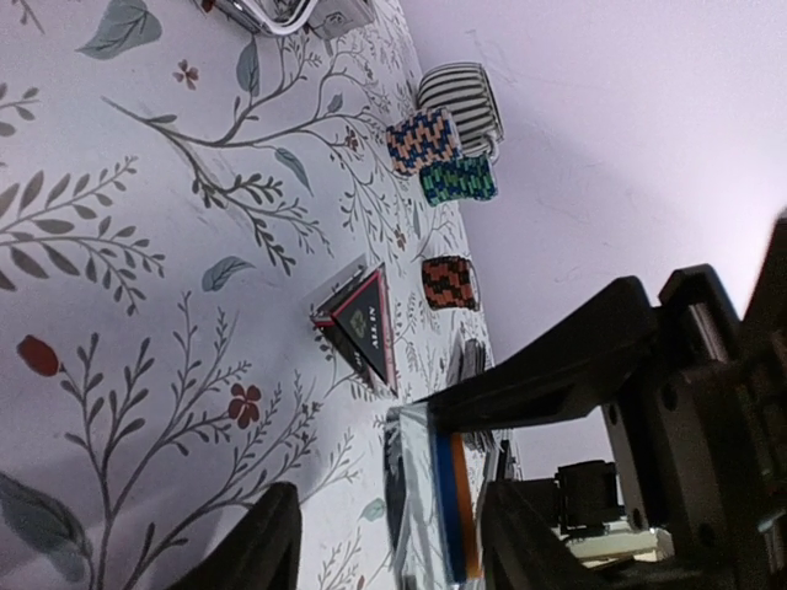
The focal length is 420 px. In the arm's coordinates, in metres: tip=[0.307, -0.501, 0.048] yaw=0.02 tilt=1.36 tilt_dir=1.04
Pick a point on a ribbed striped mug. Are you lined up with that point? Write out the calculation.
Ribbed striped mug: pixel (458, 86)
Spot straight below the gripper: (391, 501)
Offset right in the picture ≈ 0.123 m
Offset up in the picture ≈ 0.355 m
Picture right, in the arm's axes = (cos(yaw), sin(yaw)) = (cos(0.02), sin(0.02)) = (1.000, 0.020)
Picture up, in the arm's axes = (-sin(yaw), cos(yaw)) = (-0.020, 1.000)
Move = offset right × picture right + offset up × picture up = 0.123 × (1.000, 0.020) + 0.355 × (-0.020, 1.000) = (0.116, 0.357) m
New position = tip + move = (0.307, -0.501) + (0.116, 0.357) = (0.423, -0.144) m
Length of the move = √(0.116² + 0.357²) = 0.375 m
Lined up (within 0.02 m)? 0.375 ≥ 0.02, so no
